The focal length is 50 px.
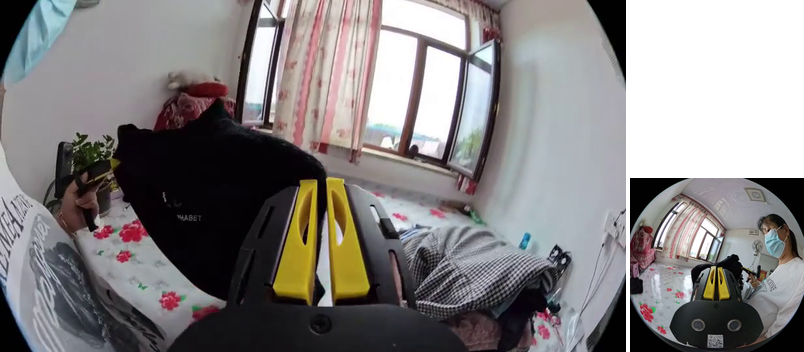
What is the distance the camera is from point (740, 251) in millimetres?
2123

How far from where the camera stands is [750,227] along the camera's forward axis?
1765 mm

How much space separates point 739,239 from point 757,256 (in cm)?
118.5

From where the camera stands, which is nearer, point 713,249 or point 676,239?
point 676,239

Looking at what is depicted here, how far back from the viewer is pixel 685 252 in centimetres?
167.4

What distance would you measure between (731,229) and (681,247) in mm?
2787

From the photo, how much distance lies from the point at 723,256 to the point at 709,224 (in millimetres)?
1892

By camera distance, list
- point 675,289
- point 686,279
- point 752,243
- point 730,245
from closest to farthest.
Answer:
point 675,289 → point 686,279 → point 752,243 → point 730,245

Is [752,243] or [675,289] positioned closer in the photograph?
[675,289]

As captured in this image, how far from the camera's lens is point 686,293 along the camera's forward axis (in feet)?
2.016

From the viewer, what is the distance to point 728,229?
8.648 ft

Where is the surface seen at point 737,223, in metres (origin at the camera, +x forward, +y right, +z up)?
(1.945, 0.969, 2.163)

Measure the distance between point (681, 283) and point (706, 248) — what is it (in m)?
2.253

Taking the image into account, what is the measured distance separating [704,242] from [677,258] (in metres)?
1.540

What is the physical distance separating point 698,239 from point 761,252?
2.803 meters

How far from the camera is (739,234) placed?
2202 mm

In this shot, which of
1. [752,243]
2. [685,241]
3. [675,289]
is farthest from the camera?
[752,243]

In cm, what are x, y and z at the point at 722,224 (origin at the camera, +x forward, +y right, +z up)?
(226.9, 25.4, 237.2)

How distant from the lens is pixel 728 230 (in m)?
2.642

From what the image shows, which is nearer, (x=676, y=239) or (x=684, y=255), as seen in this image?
(x=676, y=239)

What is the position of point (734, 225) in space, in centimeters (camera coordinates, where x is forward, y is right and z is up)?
(214.5, 87.1, 220.6)

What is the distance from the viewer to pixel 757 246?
1648mm

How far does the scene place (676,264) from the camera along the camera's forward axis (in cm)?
153.0
